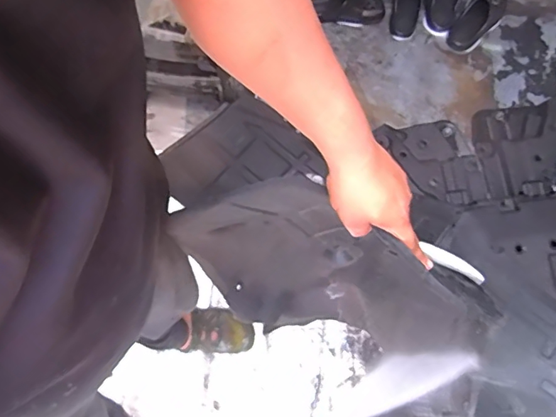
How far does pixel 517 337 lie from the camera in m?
1.255

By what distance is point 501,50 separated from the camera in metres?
1.620

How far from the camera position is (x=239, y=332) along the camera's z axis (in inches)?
50.51

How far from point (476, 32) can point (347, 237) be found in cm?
107.5

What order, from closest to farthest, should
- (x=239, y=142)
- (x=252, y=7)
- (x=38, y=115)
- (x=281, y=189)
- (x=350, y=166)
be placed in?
(x=38, y=115), (x=252, y=7), (x=350, y=166), (x=281, y=189), (x=239, y=142)

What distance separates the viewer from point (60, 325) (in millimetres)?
281

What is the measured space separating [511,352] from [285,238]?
0.771m

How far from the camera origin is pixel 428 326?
986mm

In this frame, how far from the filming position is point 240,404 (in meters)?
1.264

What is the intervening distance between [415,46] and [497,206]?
61.6 centimetres

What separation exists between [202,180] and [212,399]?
0.592 m

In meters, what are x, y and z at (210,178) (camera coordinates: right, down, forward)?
(-0.196, -0.086, 1.439)

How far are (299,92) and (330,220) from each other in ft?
1.212

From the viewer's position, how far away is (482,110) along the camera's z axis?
1.562 m

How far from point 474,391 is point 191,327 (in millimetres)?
659

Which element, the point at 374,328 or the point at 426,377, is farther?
the point at 426,377

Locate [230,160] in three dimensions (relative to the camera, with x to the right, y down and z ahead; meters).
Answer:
(-0.137, -0.140, 1.451)

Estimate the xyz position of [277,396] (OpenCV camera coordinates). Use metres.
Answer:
(-0.002, 0.479, 1.267)

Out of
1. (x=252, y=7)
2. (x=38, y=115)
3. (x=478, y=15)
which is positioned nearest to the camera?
(x=38, y=115)

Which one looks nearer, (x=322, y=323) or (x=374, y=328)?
(x=374, y=328)

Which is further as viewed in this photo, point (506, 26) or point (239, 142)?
point (506, 26)

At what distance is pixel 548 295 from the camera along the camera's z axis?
1.241 metres

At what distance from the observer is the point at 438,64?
5.334ft
